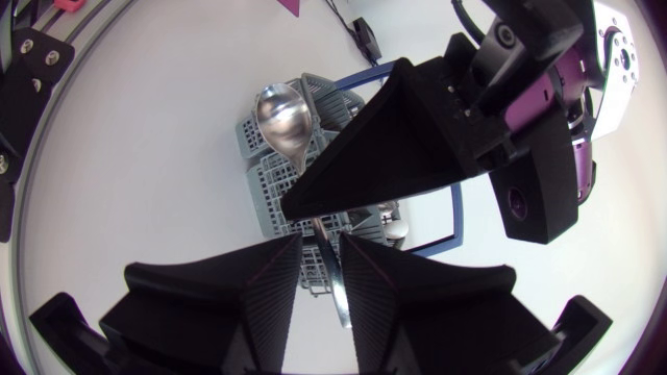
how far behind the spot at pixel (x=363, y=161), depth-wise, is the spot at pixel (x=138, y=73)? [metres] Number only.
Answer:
0.087
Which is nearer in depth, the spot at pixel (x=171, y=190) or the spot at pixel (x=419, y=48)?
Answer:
spot at pixel (x=171, y=190)
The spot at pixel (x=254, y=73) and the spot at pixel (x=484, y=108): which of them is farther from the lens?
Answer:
spot at pixel (x=254, y=73)
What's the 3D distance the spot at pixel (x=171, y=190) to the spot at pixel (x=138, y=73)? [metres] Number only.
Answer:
0.134
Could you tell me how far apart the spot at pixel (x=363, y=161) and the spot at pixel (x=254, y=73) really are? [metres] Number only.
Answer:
0.315
